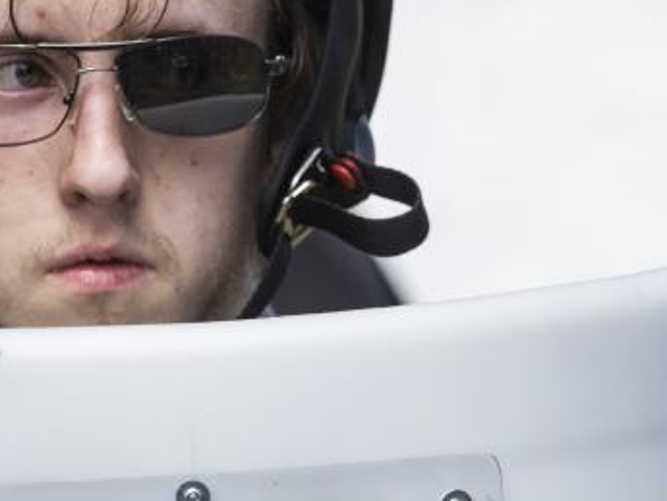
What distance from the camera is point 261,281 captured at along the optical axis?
4286mm

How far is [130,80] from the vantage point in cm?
406

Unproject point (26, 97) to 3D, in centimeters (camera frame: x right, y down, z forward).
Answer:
(-24, -12, 415)

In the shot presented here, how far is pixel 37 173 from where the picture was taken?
4.13 m

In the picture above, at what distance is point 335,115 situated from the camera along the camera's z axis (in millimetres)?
4367

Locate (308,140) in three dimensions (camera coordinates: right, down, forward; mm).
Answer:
(-21, -90, 4334)

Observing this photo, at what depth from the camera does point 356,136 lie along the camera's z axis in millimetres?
4469

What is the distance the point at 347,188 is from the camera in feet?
14.2

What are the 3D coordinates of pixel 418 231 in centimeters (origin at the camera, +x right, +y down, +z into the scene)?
(7, -2, 430)

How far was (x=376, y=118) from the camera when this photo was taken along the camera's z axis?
7715mm

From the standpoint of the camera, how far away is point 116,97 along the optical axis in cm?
405

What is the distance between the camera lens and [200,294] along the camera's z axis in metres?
4.19
